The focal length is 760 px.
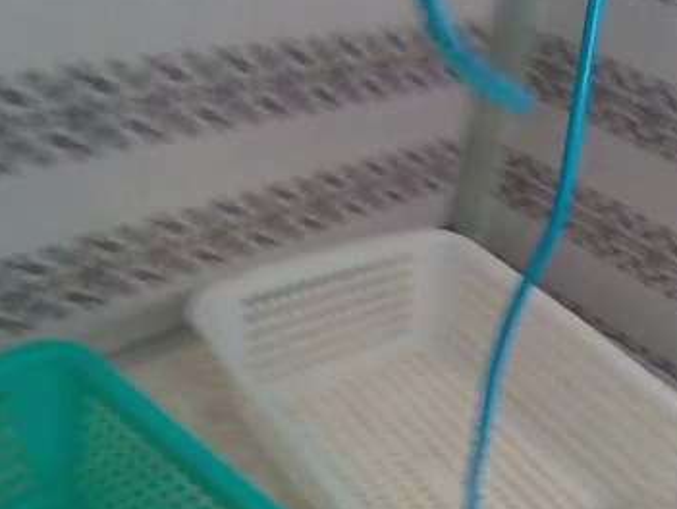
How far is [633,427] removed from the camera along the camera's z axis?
20.99 inches

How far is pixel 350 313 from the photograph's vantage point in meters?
0.649

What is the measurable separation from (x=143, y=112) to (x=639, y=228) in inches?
19.51

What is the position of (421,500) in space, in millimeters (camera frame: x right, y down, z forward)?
(61, 180, 541)

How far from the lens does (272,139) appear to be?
26.93 inches

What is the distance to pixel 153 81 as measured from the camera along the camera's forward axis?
22.77 inches

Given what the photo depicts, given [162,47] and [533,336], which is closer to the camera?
[162,47]

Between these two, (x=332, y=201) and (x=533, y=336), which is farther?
(x=332, y=201)

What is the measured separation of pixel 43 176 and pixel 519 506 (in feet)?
1.366

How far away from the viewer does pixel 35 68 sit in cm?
51.6

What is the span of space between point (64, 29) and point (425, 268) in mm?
338

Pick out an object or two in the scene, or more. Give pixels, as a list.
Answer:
- blue cable (525,284)

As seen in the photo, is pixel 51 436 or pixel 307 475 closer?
pixel 307 475

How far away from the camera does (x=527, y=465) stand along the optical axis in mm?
581

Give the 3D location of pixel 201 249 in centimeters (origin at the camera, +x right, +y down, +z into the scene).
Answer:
(-11.9, -0.3, 68.7)

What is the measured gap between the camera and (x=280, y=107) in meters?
0.671

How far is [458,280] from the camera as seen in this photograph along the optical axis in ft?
2.195

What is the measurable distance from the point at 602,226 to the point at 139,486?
0.553 meters
